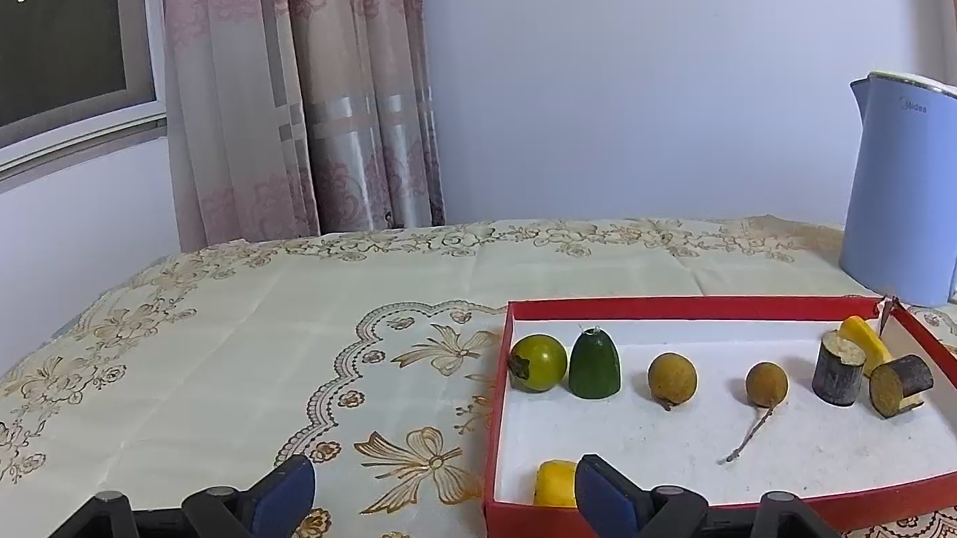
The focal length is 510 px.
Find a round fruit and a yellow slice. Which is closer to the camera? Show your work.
Round fruit: pixel (538, 356), depth ≈ 29.4 cm
Yellow slice: pixel (557, 473), depth ≈ 21.2 cm
Comparison: 21.2 < 29.4
Closer to the camera: yellow slice
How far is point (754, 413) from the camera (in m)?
0.26
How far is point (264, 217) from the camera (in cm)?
84.0
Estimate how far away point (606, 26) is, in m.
0.99
